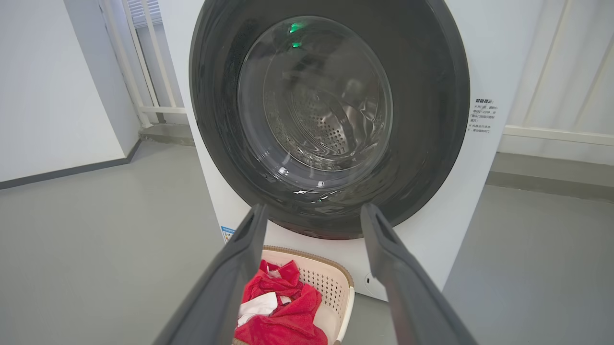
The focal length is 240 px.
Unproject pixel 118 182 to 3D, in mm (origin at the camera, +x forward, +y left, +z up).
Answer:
(1189, 953, -62)

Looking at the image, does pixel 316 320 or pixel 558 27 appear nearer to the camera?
pixel 316 320

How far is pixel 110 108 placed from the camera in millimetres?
1328

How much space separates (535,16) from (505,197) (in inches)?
35.34

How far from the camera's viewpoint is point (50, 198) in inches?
42.44

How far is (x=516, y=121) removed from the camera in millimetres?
953

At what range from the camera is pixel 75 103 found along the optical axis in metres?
1.201

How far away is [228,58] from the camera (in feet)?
1.331

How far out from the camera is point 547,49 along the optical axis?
82.1cm

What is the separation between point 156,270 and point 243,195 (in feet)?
1.362

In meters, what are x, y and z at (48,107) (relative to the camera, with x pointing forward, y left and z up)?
(1.171, 1.335, 0.333)

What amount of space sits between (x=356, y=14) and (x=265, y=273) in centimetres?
51.8

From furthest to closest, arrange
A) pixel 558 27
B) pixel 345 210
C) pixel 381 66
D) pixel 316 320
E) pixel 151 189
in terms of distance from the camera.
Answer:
pixel 151 189 > pixel 558 27 > pixel 316 320 > pixel 345 210 > pixel 381 66

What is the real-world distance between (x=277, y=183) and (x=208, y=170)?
199mm

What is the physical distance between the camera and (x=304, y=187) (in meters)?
0.479

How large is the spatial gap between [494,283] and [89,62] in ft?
6.231

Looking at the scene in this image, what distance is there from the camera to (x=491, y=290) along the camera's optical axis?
0.571 m

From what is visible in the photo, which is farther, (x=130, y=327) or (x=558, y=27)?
(x=558, y=27)

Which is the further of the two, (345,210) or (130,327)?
(130,327)

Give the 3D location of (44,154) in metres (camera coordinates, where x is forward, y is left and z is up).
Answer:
(1.253, 1.449, 0.093)

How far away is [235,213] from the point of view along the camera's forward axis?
604mm

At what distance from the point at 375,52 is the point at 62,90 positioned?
1.600m

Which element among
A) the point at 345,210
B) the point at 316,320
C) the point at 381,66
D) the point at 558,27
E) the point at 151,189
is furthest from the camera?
the point at 151,189
